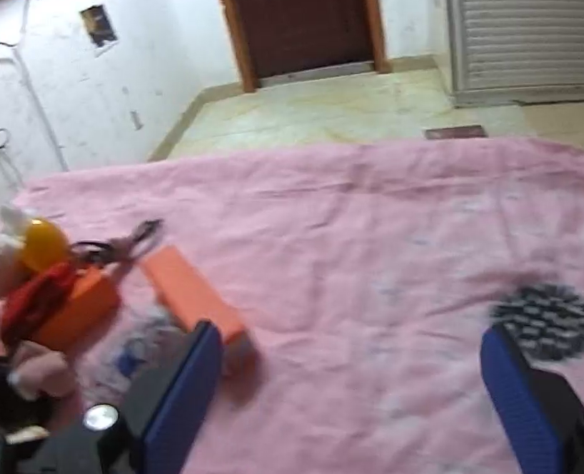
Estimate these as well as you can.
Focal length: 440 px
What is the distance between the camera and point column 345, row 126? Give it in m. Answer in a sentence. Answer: The z-distance from the camera to point column 345, row 126 is 2.00 m.
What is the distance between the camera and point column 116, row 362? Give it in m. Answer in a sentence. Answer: The z-distance from the camera to point column 116, row 362 is 0.19 m.
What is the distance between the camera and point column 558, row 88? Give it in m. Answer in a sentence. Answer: The z-distance from the camera to point column 558, row 88 is 1.73 m.
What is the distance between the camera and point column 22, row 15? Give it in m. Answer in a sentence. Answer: The z-distance from the camera to point column 22, row 15 is 1.19 m.
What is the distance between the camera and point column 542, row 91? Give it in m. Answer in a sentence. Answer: The z-distance from the camera to point column 542, row 91 is 1.76 m.
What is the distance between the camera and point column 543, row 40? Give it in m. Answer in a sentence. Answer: The z-distance from the camera to point column 543, row 40 is 1.61 m.
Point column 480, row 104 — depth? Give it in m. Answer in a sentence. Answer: Point column 480, row 104 sits 1.89 m from the camera.
